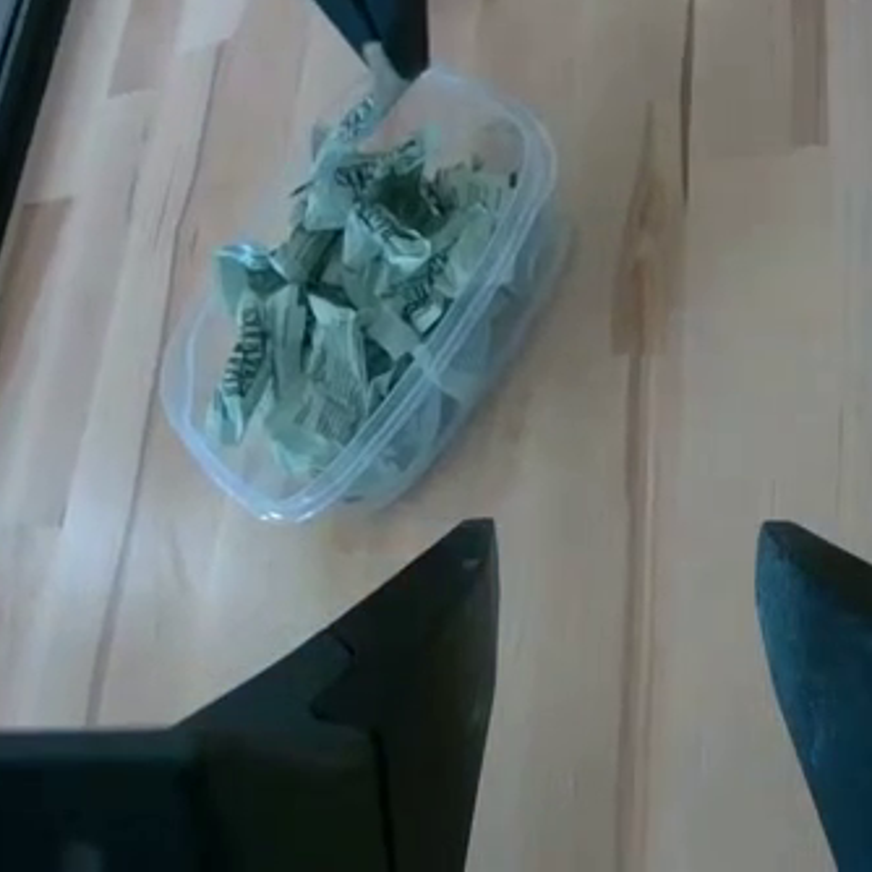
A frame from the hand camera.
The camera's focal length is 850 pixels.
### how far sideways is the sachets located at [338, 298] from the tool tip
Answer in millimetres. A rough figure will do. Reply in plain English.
Roughly 77mm to the left.

